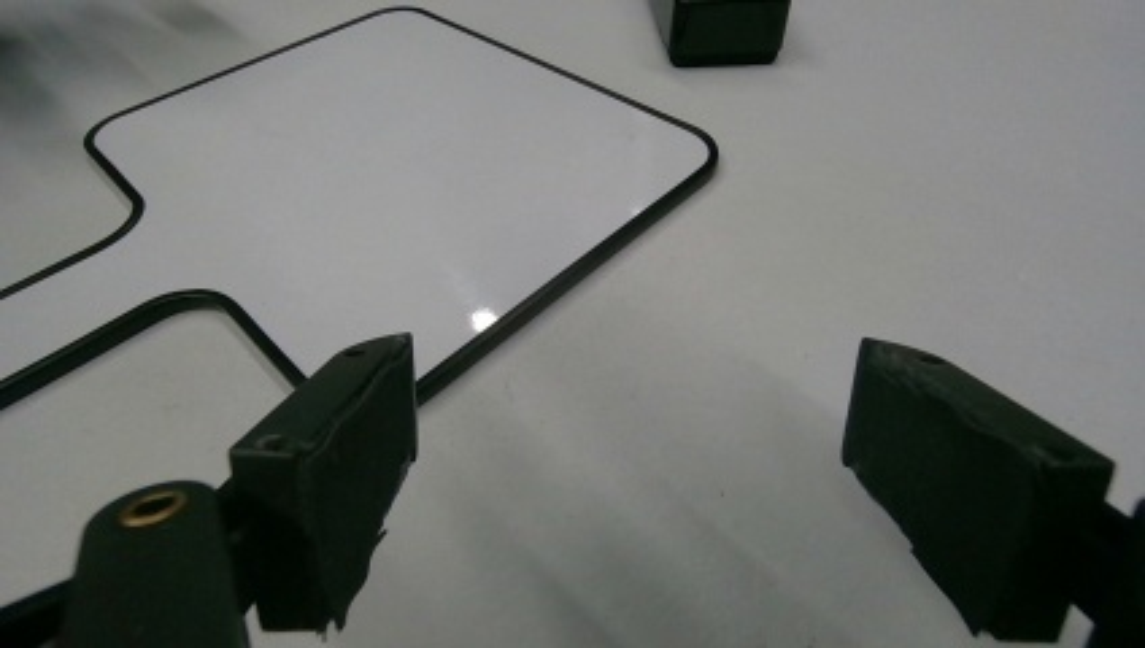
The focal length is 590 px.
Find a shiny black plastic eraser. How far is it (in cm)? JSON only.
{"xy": [722, 33], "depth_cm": 24.9}
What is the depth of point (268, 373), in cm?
15.9
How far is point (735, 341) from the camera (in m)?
0.161
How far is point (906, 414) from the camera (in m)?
0.083
